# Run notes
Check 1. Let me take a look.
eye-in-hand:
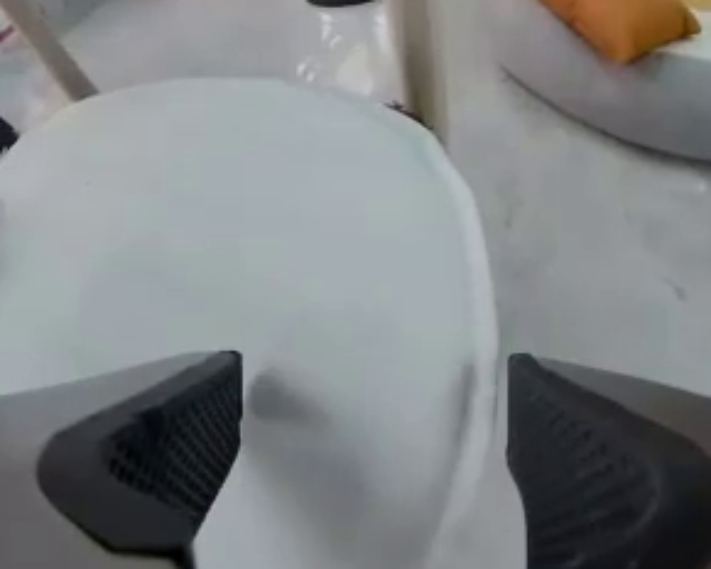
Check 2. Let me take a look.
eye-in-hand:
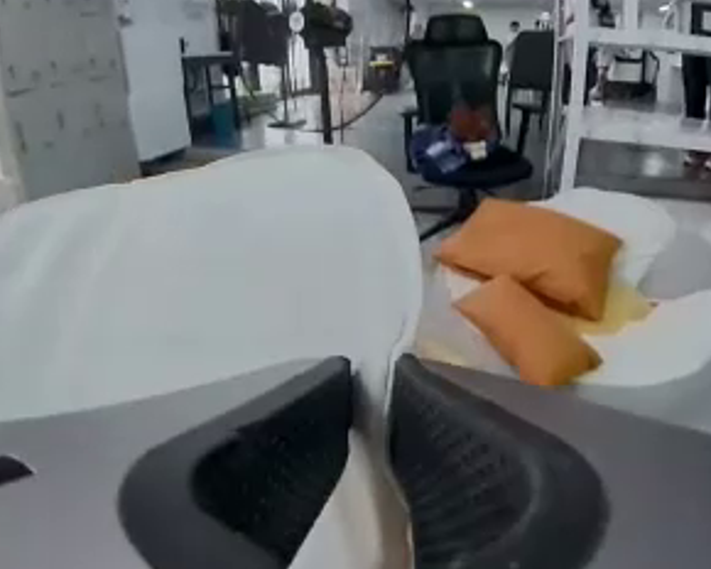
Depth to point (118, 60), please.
Approx. 217.9 centimeters
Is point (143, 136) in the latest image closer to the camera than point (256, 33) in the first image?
No
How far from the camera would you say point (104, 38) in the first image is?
Approx. 144.2 centimeters
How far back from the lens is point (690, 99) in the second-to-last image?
Approx. 42.5 centimeters
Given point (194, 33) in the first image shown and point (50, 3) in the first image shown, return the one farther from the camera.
Point (50, 3) in the first image shown
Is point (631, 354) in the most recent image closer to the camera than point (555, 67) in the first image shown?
No
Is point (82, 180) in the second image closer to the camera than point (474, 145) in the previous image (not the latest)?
No
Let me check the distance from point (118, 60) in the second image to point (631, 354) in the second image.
Approx. 336.0 centimeters
